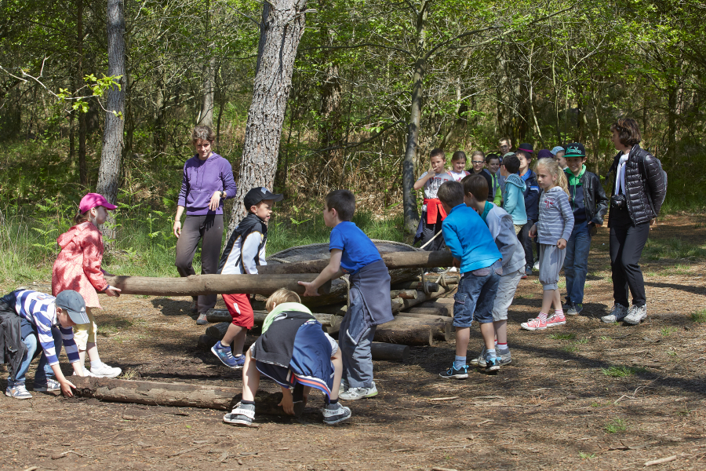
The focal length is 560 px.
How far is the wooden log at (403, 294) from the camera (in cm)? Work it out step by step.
Endpoints: (390, 293), (417, 294)
Physical size ≈ 33.5 cm
Size in pixels = √((417 − 390)² + (294 − 293)²) = 27 px
Depth = focal length × physical size ÷ size in pixels = 560 × 33.5 ÷ 27 = 694.8 cm
